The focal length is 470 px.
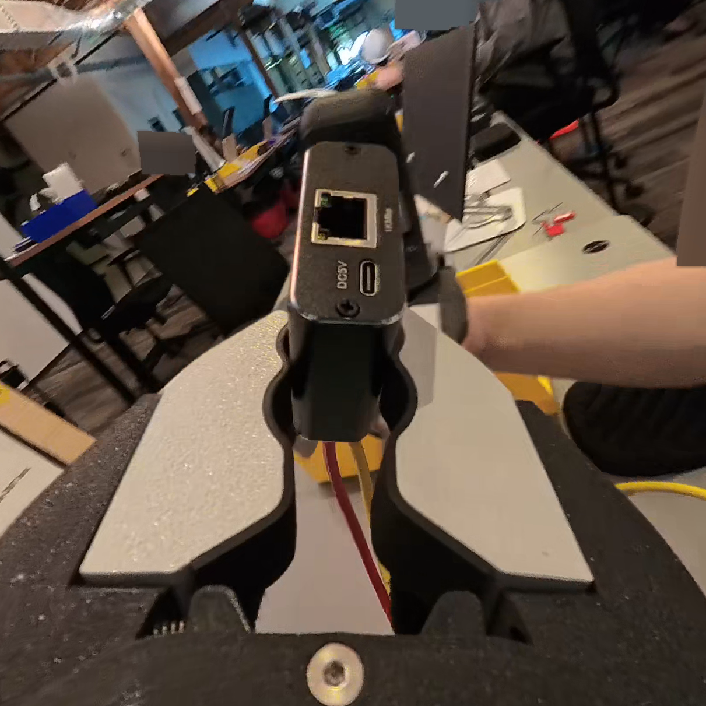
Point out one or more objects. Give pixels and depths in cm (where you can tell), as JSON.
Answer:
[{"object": "black network switch", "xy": [343, 270], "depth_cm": 9.4}, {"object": "red cord", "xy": [355, 534]}]

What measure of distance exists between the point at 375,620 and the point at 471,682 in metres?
0.398

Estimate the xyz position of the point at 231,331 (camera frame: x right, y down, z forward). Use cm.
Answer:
(-40.2, -7.2, 151.4)

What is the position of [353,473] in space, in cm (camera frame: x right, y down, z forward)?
(-0.2, 13.7, 53.9)

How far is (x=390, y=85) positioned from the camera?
239.2 cm

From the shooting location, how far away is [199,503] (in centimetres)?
7.1

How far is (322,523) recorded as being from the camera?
51.4cm

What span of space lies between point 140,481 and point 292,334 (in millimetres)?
40

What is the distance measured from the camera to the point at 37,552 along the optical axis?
6.4 centimetres

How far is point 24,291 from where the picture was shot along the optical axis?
5.794 ft

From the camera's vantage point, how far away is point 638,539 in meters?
0.070

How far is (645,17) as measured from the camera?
3945 millimetres

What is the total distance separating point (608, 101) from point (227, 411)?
2484mm

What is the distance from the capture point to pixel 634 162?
244.3 centimetres
